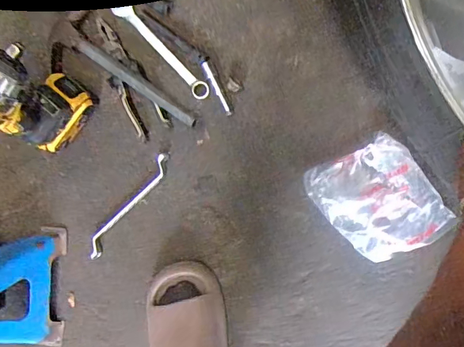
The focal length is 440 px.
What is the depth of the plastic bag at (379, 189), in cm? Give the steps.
Edges: (346, 155), (413, 250)
Actual size across the line of sight ≈ 17.6 cm
Size in pixels = sqrt((413 - 346)^2 + (250 - 155)^2) = 116 px
Depth = focal length * actual size / size in pixels = 440 * 17.6 / 116 = 66.8 cm
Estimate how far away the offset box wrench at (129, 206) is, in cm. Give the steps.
Edges: (169, 156), (89, 255)
Actual size across the line of sight ≈ 20.5 cm
Size in pixels = sqrt((169 - 89)^2 + (255 - 156)^2) = 127 px
Depth = focal length * actual size / size in pixels = 440 * 20.5 / 127 = 71.0 cm
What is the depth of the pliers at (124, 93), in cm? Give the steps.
Edges: (98, 16), (145, 141)
Actual size across the line of sight ≈ 21.2 cm
Size in pixels = sqrt((145 - 98)^2 + (141 - 16)^2) = 134 px
Depth = focal length * actual size / size in pixels = 440 * 21.2 / 134 = 69.6 cm
